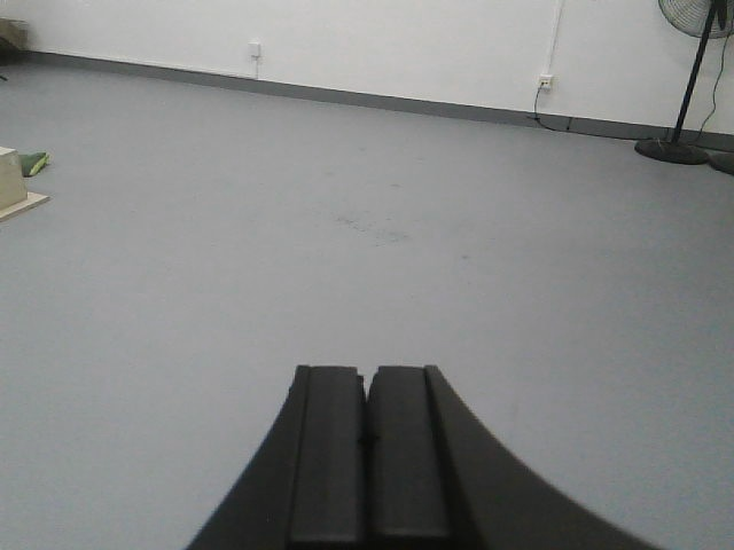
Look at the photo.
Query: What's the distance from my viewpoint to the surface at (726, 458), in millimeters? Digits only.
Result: 1311
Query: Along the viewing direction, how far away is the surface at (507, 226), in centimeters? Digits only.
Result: 239
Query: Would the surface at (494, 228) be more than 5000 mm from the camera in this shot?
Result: no
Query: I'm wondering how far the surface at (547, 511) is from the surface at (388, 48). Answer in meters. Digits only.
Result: 4.10
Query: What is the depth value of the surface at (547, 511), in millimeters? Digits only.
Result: 92
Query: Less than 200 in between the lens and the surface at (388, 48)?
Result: yes
